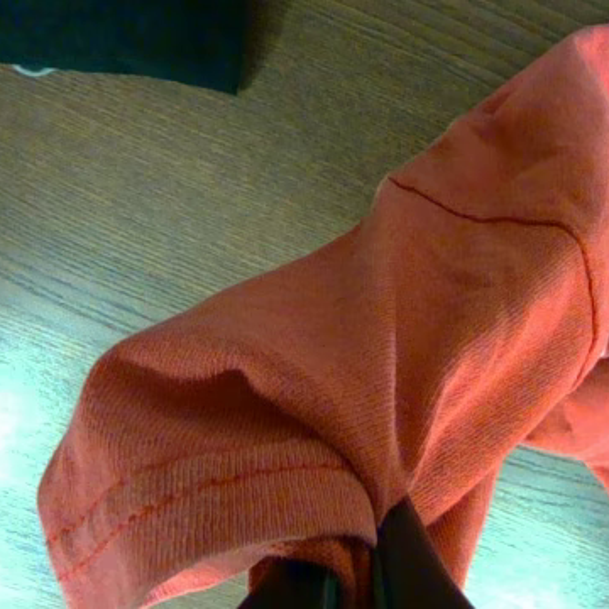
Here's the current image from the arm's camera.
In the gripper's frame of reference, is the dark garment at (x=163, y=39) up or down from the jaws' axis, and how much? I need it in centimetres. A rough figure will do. 7 cm up.
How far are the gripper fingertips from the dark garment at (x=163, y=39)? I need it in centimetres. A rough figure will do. 20 cm.
